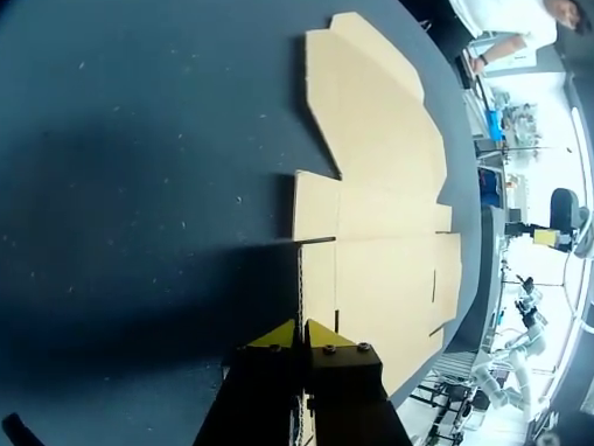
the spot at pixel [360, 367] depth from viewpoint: 6.4 centimetres
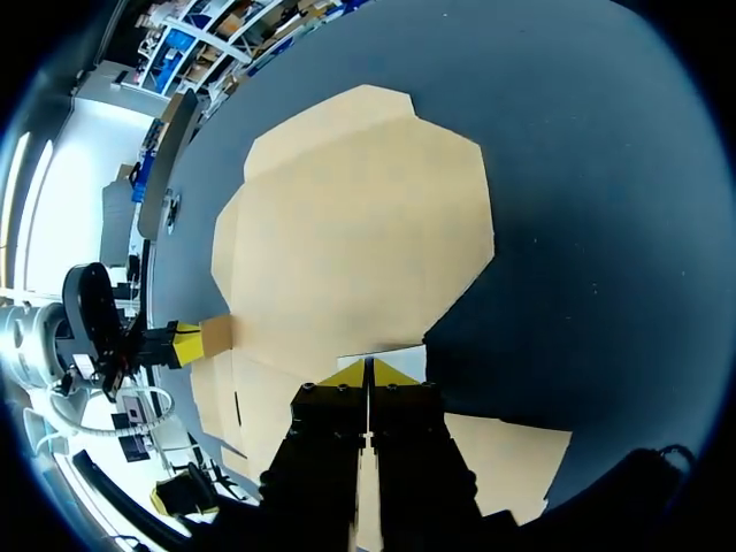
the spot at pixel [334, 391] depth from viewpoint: 7.9 centimetres
